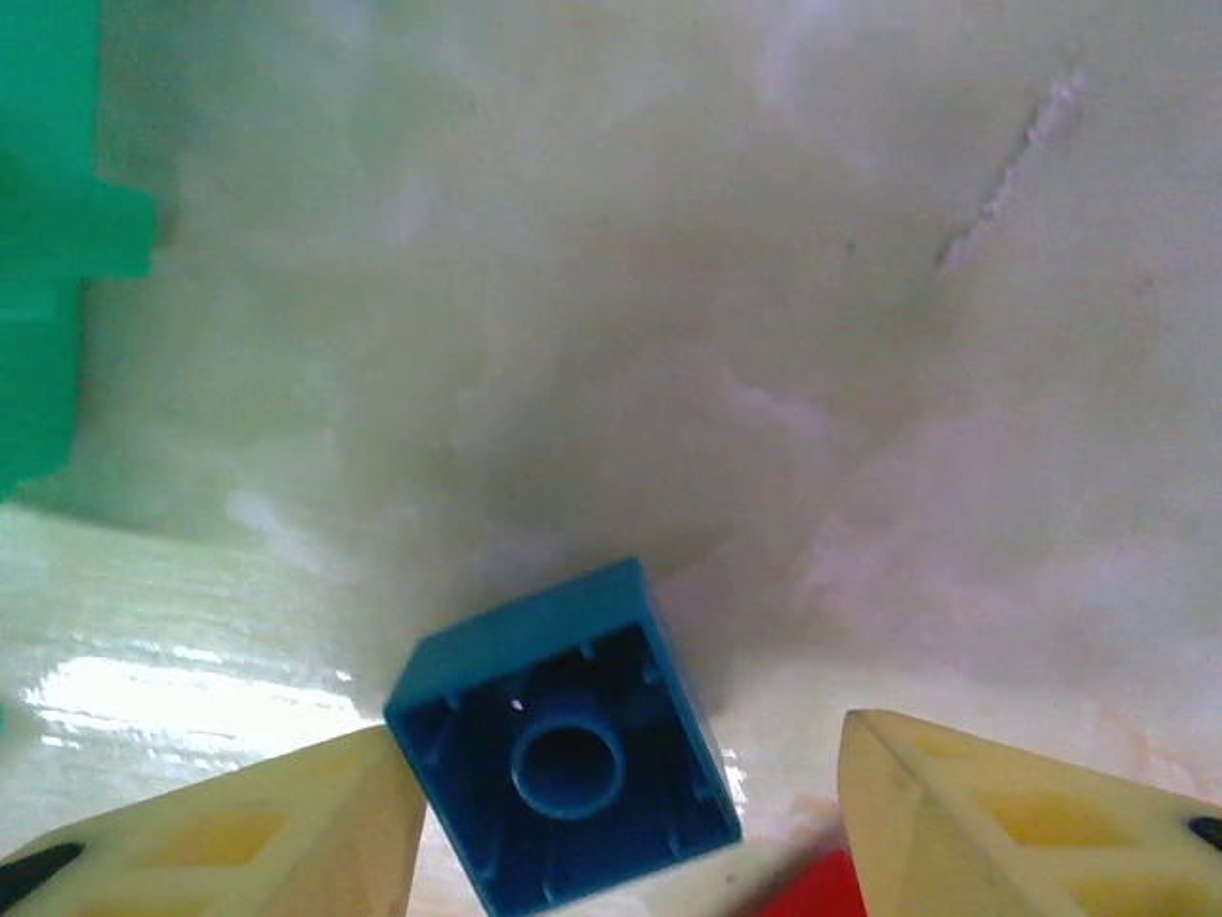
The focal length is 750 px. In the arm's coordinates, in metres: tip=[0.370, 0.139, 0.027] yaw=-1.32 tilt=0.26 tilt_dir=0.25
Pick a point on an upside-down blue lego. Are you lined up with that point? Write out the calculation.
Upside-down blue lego: pixel (564, 767)
Spot straight below the gripper: (630, 751)
Offset right in the image: about -0.008 m
Offset up in the image: about -0.002 m
Image right, in the arm's axes = (cos(yaw), sin(yaw)) = (cos(-1.32), sin(-1.32)) = (0.248, -0.969)
Image up, in the arm's axes = (-sin(yaw), cos(yaw)) = (0.969, 0.248)
Move = offset right * image right + offset up * image up = -0.008 * (0.248, -0.969) + (-0.002) * (0.969, 0.248) = (-0.004, 0.007) m
Goal = tip + move = (0.370, 0.139) + (-0.004, 0.007) = (0.366, 0.146) m
Distance to move = sqrt((-0.004)^2 + 0.007^2) = 0.008 m
Lined up (within 0.02 m)? 0.008 < 0.02, so yes
